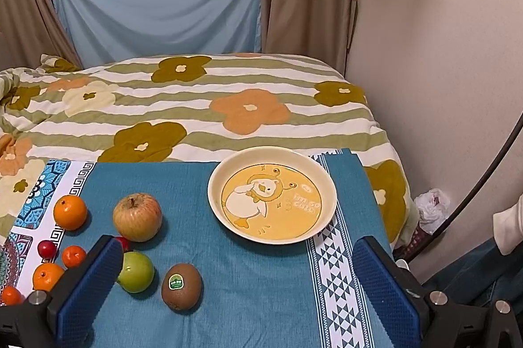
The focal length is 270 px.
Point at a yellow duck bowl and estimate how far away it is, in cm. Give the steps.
Pixel: (216, 190)
Edge pixels: (208, 196), (336, 196)
Size in the image = 336 − 208 = 128 px
Actual size ≈ 20.0 cm
Distance from the camera = focal length × actual size / size in the image = 270 × 20.0 / 128 = 42.2 cm
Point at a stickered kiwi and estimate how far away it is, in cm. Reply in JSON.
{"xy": [181, 286], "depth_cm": 29.8}
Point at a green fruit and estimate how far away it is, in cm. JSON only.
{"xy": [135, 272], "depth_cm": 30.1}
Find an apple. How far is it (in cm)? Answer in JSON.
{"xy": [137, 217], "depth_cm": 34.6}
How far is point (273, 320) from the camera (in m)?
0.30
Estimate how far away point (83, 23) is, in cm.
137.1
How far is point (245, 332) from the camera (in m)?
0.29
